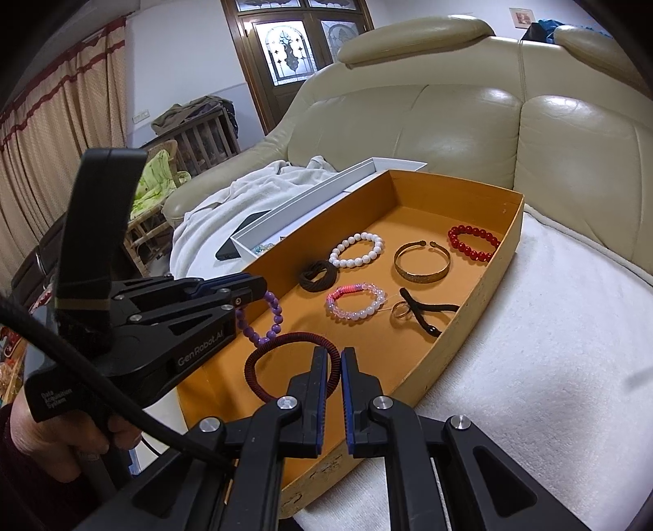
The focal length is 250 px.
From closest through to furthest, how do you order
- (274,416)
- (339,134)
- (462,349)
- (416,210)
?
(274,416) → (462,349) → (416,210) → (339,134)

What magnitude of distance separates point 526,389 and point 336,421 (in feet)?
0.486

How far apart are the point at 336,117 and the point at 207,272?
1.789ft

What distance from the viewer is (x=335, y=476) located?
0.126 metres

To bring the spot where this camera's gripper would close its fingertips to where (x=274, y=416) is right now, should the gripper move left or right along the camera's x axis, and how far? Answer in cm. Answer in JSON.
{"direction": "left", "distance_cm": 1.9}

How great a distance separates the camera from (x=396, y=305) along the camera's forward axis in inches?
8.81

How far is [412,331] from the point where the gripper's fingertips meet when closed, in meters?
0.102

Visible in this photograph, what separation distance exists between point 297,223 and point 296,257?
0.459ft

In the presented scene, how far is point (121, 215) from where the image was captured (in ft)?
0.213

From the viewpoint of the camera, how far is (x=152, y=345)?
8.2 centimetres

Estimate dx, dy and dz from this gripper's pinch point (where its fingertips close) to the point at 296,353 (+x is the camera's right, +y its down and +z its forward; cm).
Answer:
(-3.2, 2.5, 9.8)

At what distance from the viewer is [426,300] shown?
0.220 m

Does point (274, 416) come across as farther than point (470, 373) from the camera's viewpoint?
No

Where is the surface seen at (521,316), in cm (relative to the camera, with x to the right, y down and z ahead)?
(17.0, 2.6, 17.4)

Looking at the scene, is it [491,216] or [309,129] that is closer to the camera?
[491,216]

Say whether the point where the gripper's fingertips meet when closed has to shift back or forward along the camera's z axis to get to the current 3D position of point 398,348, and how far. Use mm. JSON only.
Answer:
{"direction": "forward", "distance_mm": 69}

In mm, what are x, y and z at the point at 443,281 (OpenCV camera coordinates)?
(111, -6, 230)

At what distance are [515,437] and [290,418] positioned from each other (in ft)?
0.509

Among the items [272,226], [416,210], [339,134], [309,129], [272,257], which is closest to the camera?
[272,257]

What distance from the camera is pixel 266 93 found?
2.116m

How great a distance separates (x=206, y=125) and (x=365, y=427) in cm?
211.7

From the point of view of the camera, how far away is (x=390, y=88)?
49.8cm

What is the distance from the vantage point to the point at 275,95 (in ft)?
7.208

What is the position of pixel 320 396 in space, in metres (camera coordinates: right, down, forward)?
(-0.004, 0.040, 0.087)

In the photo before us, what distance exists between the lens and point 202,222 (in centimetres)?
57.3

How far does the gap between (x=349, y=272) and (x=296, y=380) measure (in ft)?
0.647

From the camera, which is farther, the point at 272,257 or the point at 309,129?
the point at 309,129
